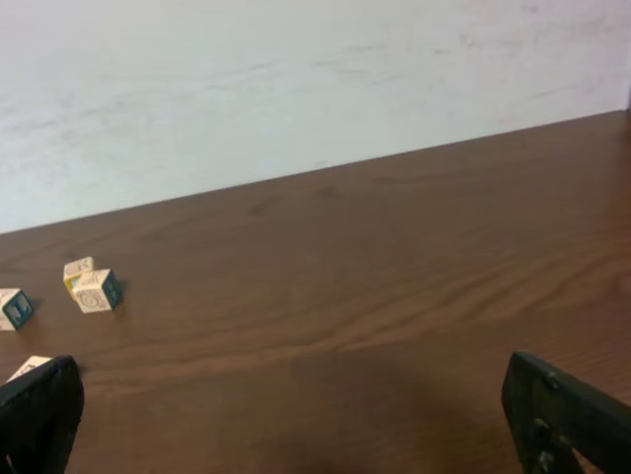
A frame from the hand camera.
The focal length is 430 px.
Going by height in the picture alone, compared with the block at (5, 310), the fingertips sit lower.
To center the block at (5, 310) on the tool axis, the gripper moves 27 cm left and 16 cm down.
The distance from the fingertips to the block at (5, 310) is 41 cm.
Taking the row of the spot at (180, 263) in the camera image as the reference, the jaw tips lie below it.
